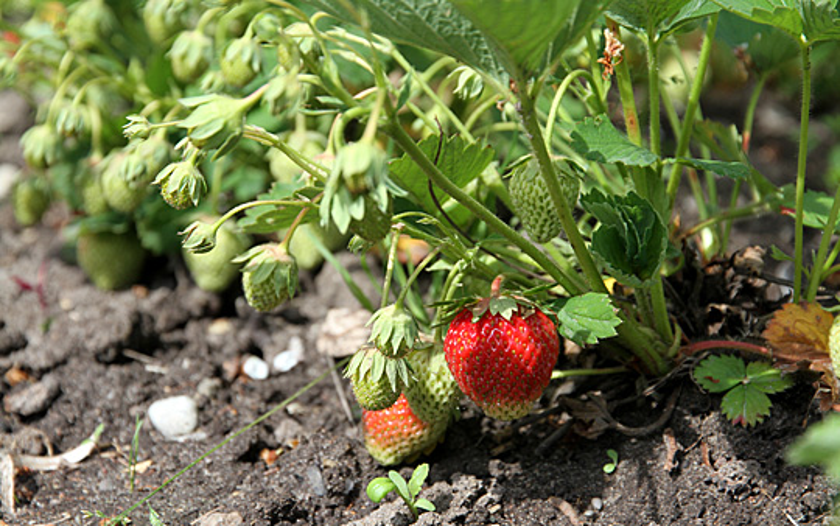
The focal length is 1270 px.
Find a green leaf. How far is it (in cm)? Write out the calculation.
Position in the image: (448, 164)
Endpoints: (397, 184), (490, 148)
Size in pixels = √((490 − 397)² + (184 − 148)²) = 100 px
True size ≈ 3.1 cm
Distance from the camera = focal length × true size / size in pixels = 1270 × 3.1 / 100 = 39.4 cm
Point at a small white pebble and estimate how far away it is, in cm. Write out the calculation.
Position in the image: (175, 416)
Endpoints: (150, 417), (196, 414)
Size in pixels = √((196 − 150)² + (417 − 414)²) = 46 px
True size ≈ 1.7 cm
Distance from the camera = focal length × true size / size in pixels = 1270 × 1.7 / 46 = 46.9 cm
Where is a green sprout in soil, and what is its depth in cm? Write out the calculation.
Position in the image: (741, 386)
Endpoints: (694, 369), (769, 397)
Size in pixels = √((769 − 694)² + (397 − 369)²) = 80 px
True size ≈ 2.5 cm
Distance from the camera = focal length × true size / size in pixels = 1270 × 2.5 / 80 = 39.7 cm
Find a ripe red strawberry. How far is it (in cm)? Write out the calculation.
Position in the image: (501, 355)
Endpoints: (493, 284), (514, 419)
Size in pixels = √((514 − 493)² + (419 − 284)²) = 137 px
True size ≈ 4.1 cm
Distance from the camera = focal length × true size / size in pixels = 1270 × 4.1 / 137 = 38.0 cm
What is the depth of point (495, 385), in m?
0.38
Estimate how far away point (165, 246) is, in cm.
55.2
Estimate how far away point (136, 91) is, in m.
0.55
